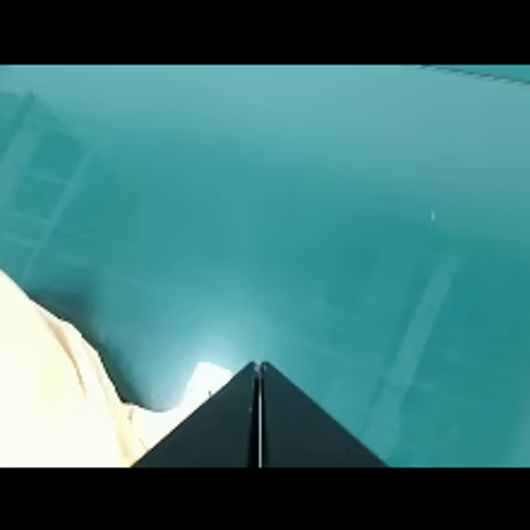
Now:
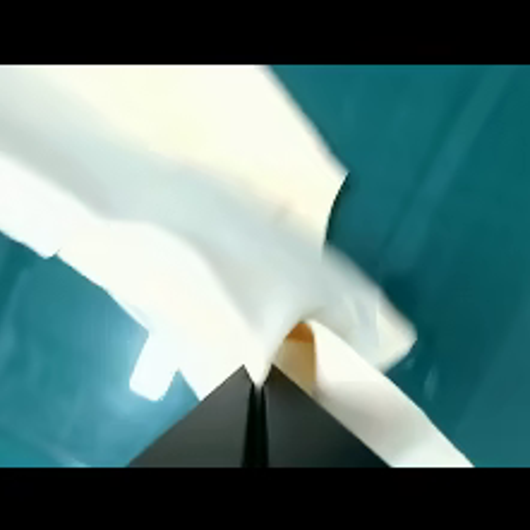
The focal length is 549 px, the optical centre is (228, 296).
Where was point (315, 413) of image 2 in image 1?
on the gripper
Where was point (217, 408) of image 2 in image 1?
on the gripper
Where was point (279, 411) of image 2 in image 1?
on the gripper
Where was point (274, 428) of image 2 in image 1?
on the gripper
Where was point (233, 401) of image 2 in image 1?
on the gripper
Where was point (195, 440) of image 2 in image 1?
on the gripper
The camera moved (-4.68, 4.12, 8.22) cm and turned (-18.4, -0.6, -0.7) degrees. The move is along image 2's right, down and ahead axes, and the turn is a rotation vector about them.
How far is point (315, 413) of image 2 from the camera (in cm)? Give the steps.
In image 1: it moves with the camera, so can't triangulate
Estimated depth: about 12.9 cm
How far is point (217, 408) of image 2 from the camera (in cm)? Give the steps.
In image 1: it moves with the camera, so can't triangulate
Estimated depth: about 13.1 cm
